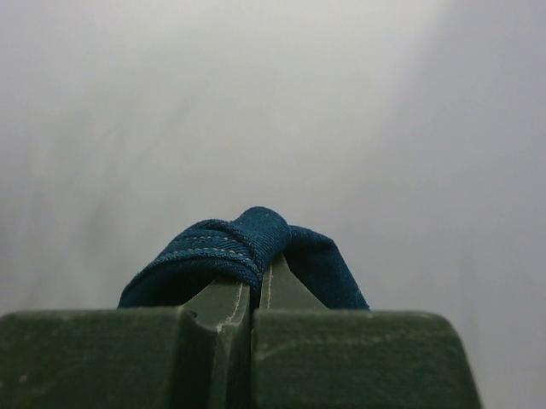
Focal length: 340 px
**Question:** What's the distance from my viewpoint to the surface at x=101, y=56? Reply in plain English.
**Answer:** In this image, the depth of the surface at x=101, y=56 is roughly 17.5 inches.

**Question:** Estimate the real-world distance between the surface at x=465, y=155 and the surface at x=32, y=175. Reply in plain English.
**Answer:** Between the surface at x=465, y=155 and the surface at x=32, y=175, the distance is 23.4 inches.

**Question:** Does the surface at x=32, y=175 or the surface at x=195, y=252 sit farther from the camera? Reply in plain English.
**Answer:** Between the surface at x=32, y=175 and the surface at x=195, y=252, the one lying at greater depth is the surface at x=32, y=175.

**Question:** Is the surface at x=465, y=155 less than 12 inches away from where the picture was taken? Reply YES or NO.
**Answer:** NO

**Question:** At what distance from the camera does the surface at x=129, y=71 appear? Reply in plain English.
**Answer:** The camera is separated from the surface at x=129, y=71 by 17.6 inches.

